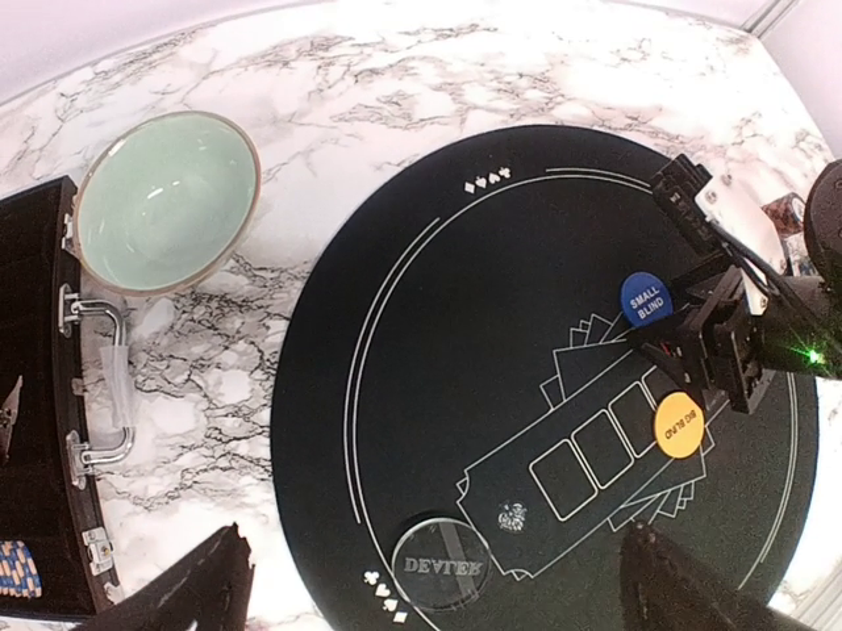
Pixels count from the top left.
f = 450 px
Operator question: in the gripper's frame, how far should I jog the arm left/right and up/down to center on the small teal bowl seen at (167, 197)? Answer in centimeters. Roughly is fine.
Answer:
17 cm to the left; 6 cm up.
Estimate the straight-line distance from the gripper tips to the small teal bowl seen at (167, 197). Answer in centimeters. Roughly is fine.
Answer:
Approximately 26 cm.
